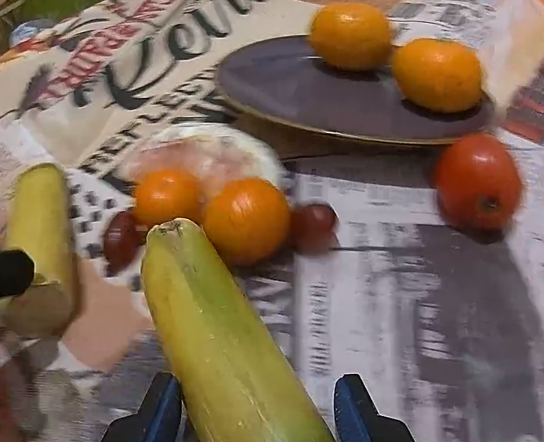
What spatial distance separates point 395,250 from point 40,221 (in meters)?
0.171

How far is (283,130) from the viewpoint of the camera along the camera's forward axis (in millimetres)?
248

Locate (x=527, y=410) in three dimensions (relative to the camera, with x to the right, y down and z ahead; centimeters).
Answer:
(10.3, 6.9, 12.2)

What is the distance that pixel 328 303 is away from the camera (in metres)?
0.159

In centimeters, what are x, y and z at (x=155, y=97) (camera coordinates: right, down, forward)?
(-8.7, -9.7, 29.1)

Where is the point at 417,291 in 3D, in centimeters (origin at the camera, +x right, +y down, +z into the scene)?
(6.2, 2.9, 16.2)

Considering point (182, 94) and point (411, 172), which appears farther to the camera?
point (182, 94)

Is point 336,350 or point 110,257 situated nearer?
point 336,350

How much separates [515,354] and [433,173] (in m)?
0.112

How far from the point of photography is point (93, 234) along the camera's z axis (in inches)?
7.87

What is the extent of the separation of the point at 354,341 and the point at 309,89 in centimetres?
19.1

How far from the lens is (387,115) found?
0.249 m

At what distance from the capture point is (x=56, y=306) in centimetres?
15.2

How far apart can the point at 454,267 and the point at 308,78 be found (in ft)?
0.601

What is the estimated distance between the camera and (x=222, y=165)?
20.7 centimetres

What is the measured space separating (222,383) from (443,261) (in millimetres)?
122

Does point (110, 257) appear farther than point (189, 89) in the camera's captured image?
No

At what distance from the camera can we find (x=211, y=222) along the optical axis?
0.532 ft

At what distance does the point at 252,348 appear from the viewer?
10.8 centimetres

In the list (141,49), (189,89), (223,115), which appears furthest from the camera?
(141,49)

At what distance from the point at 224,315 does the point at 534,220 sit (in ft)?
0.577

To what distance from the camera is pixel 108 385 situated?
13.5 centimetres

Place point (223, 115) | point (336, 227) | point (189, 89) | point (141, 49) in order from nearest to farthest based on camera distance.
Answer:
point (336, 227) → point (223, 115) → point (189, 89) → point (141, 49)
